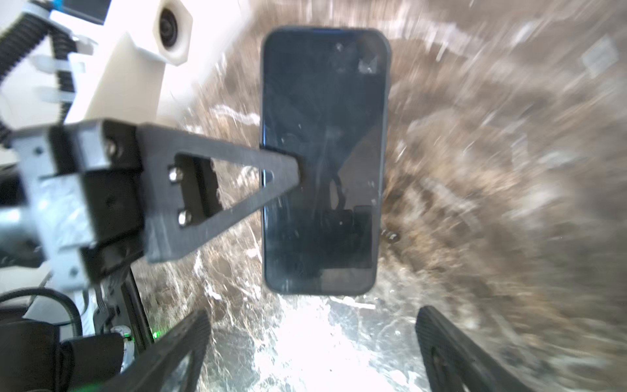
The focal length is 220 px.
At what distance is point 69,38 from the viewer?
0.356 feet

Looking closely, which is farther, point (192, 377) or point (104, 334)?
point (104, 334)

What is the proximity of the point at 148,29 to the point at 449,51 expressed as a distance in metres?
0.275

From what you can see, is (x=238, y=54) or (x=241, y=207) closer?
(x=241, y=207)

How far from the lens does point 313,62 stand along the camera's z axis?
0.398 ft

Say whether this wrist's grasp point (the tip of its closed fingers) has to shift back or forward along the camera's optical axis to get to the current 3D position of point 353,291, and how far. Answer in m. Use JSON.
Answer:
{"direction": "forward", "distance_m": 0.046}

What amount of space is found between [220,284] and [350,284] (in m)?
0.203

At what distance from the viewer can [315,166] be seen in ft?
0.423

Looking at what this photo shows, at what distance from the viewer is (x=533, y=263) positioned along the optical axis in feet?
0.538

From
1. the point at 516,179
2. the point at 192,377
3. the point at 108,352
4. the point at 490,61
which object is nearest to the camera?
the point at 192,377

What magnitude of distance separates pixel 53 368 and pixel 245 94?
379 mm

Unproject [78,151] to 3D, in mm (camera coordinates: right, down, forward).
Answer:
(-95, -16, 88)

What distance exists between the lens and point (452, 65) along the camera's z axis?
0.771 feet

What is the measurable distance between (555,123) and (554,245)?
0.096 meters

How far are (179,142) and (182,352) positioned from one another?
85mm

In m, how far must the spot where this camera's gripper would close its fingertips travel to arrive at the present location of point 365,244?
0.057

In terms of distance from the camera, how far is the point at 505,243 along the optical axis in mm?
174

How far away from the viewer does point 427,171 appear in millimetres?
214

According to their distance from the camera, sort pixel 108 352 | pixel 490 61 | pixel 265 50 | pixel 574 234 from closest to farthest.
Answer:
pixel 265 50 → pixel 574 234 → pixel 490 61 → pixel 108 352

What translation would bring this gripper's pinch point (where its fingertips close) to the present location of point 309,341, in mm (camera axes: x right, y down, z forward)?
(-3, 83, 118)

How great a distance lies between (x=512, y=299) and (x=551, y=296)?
0.023 meters

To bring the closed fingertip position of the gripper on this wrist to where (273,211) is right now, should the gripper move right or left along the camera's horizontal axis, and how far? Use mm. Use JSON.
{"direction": "left", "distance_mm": 23}

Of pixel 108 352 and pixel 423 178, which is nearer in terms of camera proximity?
pixel 423 178

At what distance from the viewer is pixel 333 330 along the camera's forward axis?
0.207 m

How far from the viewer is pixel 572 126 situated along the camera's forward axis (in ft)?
0.584

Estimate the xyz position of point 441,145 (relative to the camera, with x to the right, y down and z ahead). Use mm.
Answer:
(125, -45, 216)

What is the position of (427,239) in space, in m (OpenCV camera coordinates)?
(0.102, 0.038, 0.197)
